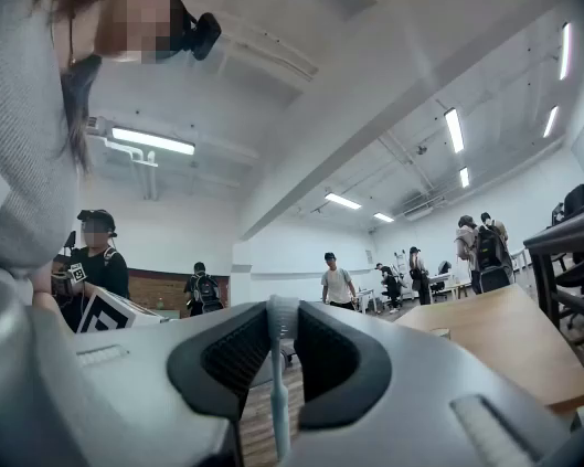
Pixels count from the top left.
Of the point at [231, 174] and the point at [293, 251], which has the smaller depth? Return JSON.
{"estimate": "point at [231, 174]"}
Estimate depth: the point at [347, 220]. Answer in m. Return JSON.
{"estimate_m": 4.7}
Of the point at [289, 247] and the point at [361, 113], which has the smaller depth? Return JSON.
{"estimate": "point at [361, 113]"}
Let me know the depth of the point at [279, 265]. Answer in m. Return JSON.
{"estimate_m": 3.3}
Estimate the camera's range to the point at [360, 139]. Answer in m. Return JSON.
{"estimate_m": 1.1}
